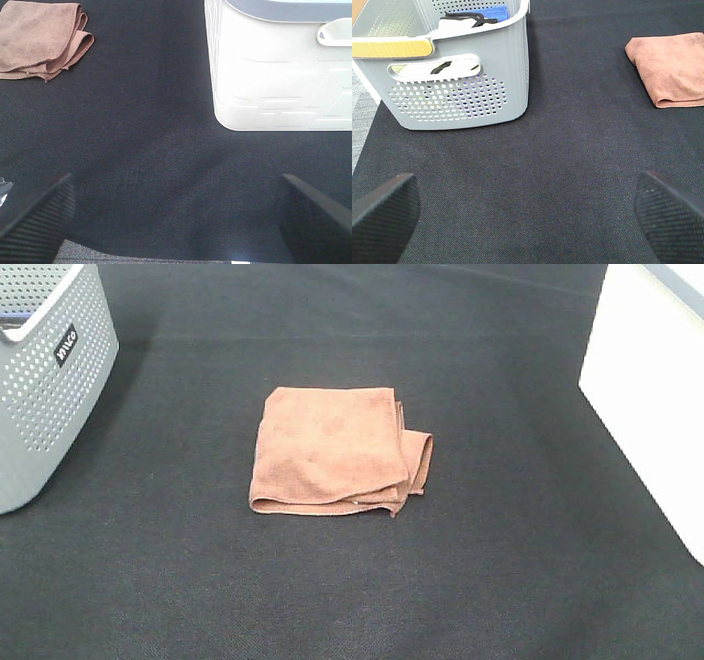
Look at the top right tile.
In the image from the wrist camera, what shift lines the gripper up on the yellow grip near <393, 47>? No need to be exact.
left 153 mm, up 39 mm
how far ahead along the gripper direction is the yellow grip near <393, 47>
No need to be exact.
230 mm
